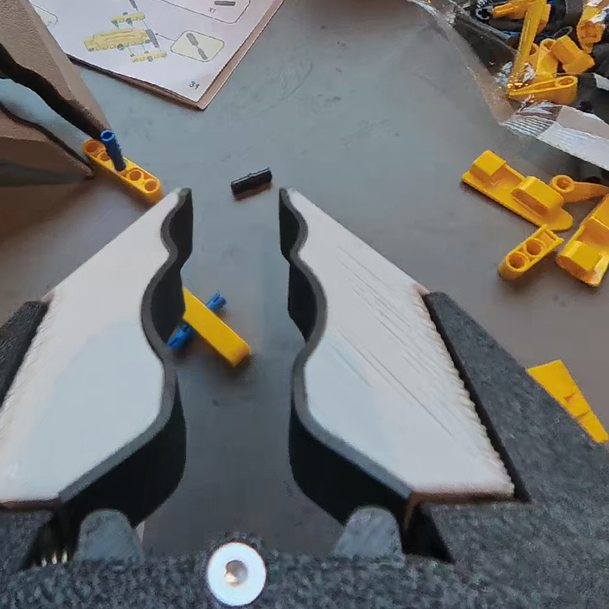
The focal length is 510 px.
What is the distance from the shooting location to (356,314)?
94 mm

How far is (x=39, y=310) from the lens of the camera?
8.6 cm

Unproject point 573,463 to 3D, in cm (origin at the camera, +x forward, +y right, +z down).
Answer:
(7.5, 3.4, 2.0)

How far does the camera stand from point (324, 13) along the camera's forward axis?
22.6cm

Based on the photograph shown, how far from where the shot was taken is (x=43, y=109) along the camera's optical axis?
200 mm

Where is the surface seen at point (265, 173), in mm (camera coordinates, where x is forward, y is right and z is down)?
(189, -17, -51)

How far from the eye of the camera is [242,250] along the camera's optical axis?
0.18m

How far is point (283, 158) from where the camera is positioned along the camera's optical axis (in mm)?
198

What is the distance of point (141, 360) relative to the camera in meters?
0.08

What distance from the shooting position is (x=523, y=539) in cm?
6.6

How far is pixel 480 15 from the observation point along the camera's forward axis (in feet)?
0.71

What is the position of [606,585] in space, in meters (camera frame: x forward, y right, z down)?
(0.063, 0.031, 0.029)
